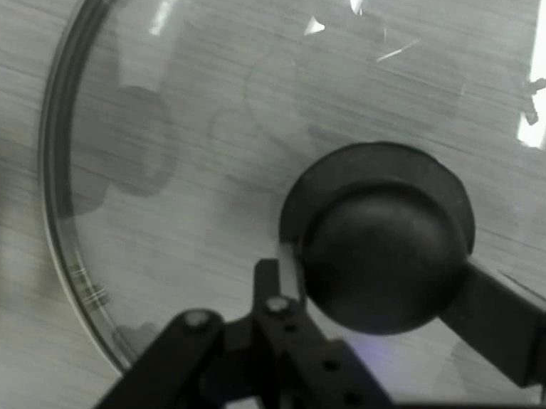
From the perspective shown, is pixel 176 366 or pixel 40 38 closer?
pixel 176 366

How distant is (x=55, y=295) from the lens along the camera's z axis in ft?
0.760

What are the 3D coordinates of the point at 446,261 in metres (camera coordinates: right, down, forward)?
(0.049, 0.016, 0.148)

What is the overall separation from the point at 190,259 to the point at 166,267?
0.011 m

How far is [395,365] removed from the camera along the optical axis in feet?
0.726

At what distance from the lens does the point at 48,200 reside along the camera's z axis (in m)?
0.211

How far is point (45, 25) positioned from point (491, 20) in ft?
0.526

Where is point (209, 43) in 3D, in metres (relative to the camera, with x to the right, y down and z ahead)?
(-0.023, -0.059, 0.192)

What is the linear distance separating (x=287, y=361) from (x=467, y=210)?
88 mm

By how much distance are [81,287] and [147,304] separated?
1.12 inches

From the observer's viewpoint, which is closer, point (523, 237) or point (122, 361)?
point (523, 237)

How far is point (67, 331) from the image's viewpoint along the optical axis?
236 mm

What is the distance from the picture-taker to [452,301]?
0.158 metres

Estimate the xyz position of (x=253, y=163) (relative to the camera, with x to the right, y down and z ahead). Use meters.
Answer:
(-0.007, -0.016, 0.203)

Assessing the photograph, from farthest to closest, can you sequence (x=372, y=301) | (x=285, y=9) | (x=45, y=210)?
(x=45, y=210) → (x=285, y=9) → (x=372, y=301)

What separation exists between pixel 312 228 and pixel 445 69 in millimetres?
80

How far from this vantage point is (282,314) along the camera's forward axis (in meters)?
0.121

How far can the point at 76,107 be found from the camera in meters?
0.205

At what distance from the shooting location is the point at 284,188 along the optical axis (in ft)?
0.670

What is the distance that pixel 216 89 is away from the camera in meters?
0.197

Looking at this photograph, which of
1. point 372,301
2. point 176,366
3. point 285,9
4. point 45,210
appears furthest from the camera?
point 45,210

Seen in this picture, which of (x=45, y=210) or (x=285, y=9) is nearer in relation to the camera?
(x=285, y=9)

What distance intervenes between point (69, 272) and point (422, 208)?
14.9cm
